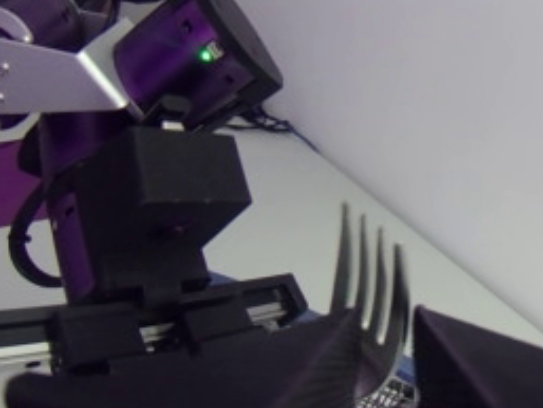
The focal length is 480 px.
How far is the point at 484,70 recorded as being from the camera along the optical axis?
75.2 centimetres

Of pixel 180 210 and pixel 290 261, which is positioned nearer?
pixel 180 210

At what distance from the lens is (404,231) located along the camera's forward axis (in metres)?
0.903

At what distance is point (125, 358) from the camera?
15.5cm

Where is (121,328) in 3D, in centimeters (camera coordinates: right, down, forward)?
(-5.4, 4.3, 16.0)

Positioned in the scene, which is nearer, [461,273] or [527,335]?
[527,335]

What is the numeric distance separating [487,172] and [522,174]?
0.070 metres

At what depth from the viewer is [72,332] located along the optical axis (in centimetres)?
14.8

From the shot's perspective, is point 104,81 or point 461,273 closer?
point 104,81

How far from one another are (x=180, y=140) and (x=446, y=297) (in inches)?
27.71

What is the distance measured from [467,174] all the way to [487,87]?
16.2 cm

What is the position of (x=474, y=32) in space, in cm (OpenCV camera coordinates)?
(34.7, -30.6, 75.5)

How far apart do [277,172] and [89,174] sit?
82.1 centimetres

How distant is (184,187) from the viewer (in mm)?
146

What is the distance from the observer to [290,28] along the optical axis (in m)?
1.140

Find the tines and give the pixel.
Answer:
(368, 292)

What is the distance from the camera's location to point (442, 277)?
799 millimetres

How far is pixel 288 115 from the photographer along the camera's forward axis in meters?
1.186
